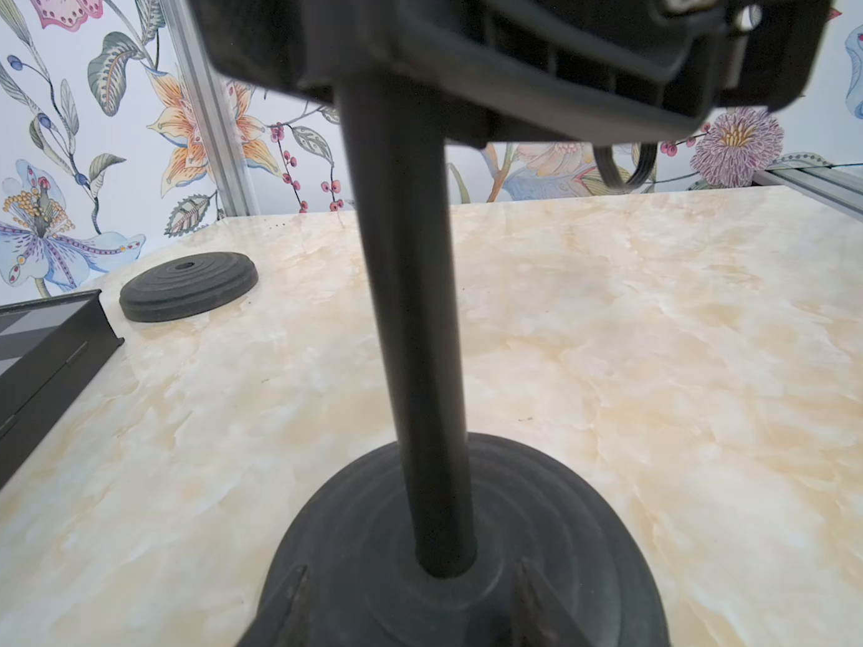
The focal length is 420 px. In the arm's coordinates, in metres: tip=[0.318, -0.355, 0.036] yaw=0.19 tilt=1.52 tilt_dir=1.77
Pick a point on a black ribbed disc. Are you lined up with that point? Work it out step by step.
Black ribbed disc: pixel (197, 282)
Going straight down, the gripper lands at: (414, 587)
Gap right in the picture ≈ -0.179 m
Gap up in the picture ≈ 0.265 m
Picture right, in the arm's axes = (cos(yaw), sin(yaw)) = (cos(0.19), sin(0.19)) = (0.982, 0.189)
Picture up, in the arm's axes = (-sin(yaw), cos(yaw)) = (-0.189, 0.982)
Move = gap right * picture right + gap up * picture up = -0.179 * (0.982, 0.189) + 0.265 * (-0.189, 0.982) = (-0.226, 0.226) m
Target = tip + move = (0.318, -0.355) + (-0.226, 0.226) = (0.092, -0.129) m
Length of the move = sqrt((-0.226)^2 + 0.226^2) = 0.320 m
Lined up (within 0.02 m)? 0.320 >= 0.02, so no
